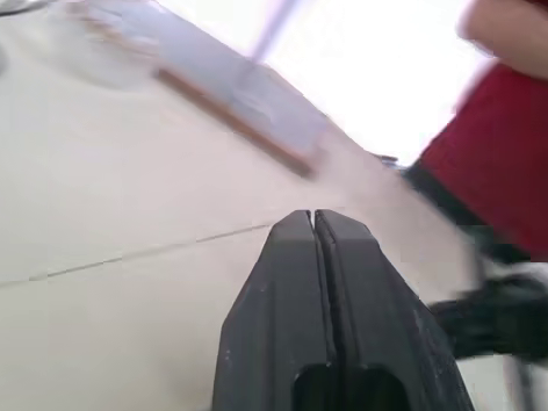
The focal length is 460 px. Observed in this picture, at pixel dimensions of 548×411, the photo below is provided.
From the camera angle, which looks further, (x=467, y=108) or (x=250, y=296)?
(x=467, y=108)

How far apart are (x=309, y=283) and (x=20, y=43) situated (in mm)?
492

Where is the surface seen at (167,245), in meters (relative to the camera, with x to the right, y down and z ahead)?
(-0.079, 0.030, 0.342)

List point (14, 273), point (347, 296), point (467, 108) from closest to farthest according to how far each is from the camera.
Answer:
point (347, 296)
point (14, 273)
point (467, 108)

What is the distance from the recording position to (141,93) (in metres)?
0.508

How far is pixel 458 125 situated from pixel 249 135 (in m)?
0.445

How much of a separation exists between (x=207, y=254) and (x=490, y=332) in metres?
0.202

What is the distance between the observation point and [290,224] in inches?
3.45

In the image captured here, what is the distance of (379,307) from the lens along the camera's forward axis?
0.067 meters

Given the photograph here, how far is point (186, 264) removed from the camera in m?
0.336

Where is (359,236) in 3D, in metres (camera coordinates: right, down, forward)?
(0.015, 0.005, 0.081)

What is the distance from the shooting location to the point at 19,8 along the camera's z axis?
48.4cm

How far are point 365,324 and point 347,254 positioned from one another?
0.014 metres

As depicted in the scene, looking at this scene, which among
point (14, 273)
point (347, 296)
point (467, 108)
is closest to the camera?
point (347, 296)

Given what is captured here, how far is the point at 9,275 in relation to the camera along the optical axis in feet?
0.820

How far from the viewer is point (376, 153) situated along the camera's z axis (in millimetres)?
892

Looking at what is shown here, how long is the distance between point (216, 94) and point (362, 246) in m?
0.540

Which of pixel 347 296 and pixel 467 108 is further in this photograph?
pixel 467 108

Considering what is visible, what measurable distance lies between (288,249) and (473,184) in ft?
2.682

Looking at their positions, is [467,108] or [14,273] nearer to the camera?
[14,273]

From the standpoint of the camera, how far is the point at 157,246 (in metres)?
0.335

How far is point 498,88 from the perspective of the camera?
76.8 cm

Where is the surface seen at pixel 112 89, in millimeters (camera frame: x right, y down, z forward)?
(-171, -122, 479)
